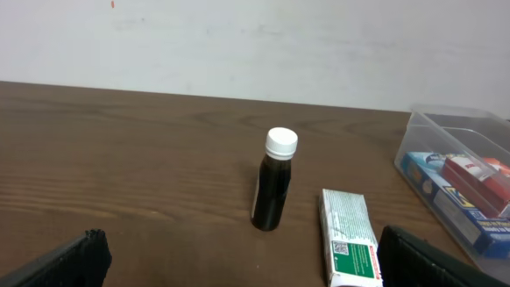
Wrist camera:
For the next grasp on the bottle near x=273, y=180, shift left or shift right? right
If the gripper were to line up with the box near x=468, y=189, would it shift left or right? right
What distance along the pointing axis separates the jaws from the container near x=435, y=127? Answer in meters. 0.258 meters
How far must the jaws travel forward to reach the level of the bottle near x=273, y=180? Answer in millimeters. 166 millimeters
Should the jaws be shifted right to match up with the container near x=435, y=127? yes
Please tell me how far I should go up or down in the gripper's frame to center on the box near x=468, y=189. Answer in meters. down 0.112 meters
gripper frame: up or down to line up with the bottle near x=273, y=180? down
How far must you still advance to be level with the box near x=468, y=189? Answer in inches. 7.3 inches
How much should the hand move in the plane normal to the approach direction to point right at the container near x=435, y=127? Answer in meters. right 0.250 meters, then down 0.070 meters
